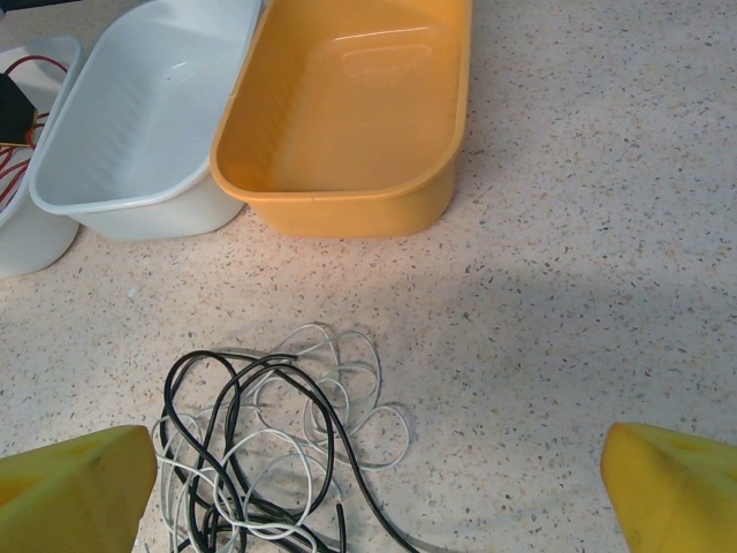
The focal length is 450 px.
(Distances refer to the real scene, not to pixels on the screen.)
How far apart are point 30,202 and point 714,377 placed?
1.496 ft

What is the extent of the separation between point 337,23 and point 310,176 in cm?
15.8

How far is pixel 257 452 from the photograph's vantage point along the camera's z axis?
264mm

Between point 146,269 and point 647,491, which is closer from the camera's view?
point 647,491

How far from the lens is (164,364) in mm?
308

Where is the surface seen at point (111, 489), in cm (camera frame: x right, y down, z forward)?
(-4.7, 3.7, 8.0)

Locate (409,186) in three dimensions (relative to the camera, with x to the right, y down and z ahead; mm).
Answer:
(21, -51, 243)

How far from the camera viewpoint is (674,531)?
7.3 centimetres

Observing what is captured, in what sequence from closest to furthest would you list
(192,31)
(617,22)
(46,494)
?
(46,494) < (617,22) < (192,31)

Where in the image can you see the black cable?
(235, 383)

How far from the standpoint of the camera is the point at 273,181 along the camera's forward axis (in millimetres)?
350

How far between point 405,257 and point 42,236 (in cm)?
29.1

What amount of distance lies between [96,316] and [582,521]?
0.349 meters

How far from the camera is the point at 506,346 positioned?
0.258 meters

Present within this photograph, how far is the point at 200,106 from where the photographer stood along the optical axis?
42.8 cm

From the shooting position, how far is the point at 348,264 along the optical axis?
1.015 ft

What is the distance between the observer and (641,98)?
1.028 ft

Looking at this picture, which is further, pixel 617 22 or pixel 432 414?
pixel 617 22
